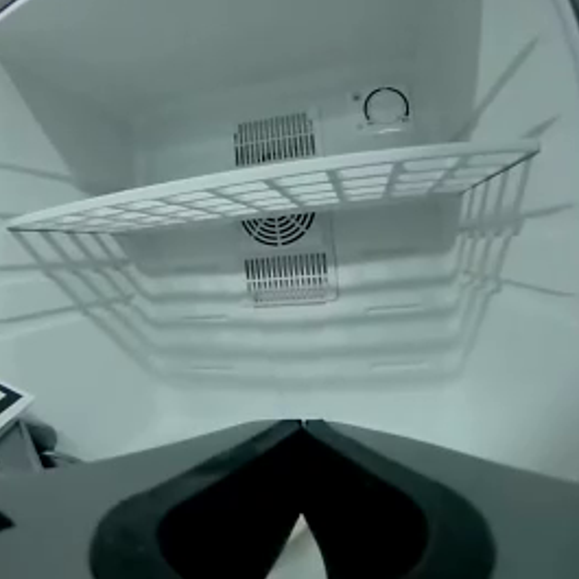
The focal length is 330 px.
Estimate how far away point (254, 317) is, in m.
0.349
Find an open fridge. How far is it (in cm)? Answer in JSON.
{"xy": [123, 66], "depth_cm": 24.7}
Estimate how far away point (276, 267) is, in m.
0.342
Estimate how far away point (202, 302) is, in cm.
35.7
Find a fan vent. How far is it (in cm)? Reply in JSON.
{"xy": [278, 230], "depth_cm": 32.8}
